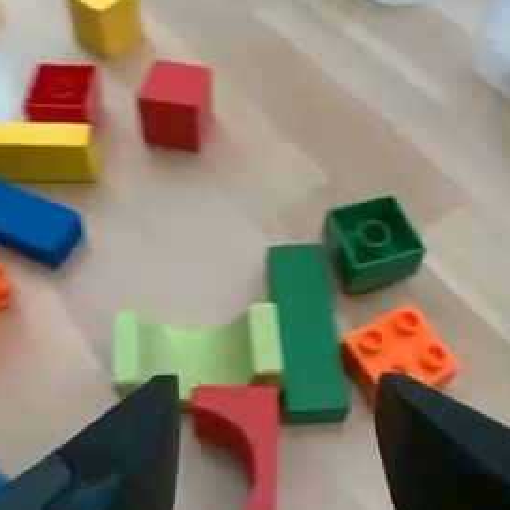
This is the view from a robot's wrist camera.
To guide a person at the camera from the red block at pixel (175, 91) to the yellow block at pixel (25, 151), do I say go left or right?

Left

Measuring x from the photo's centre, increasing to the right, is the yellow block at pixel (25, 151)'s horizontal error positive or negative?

Negative

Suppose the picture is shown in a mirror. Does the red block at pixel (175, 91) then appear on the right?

Yes

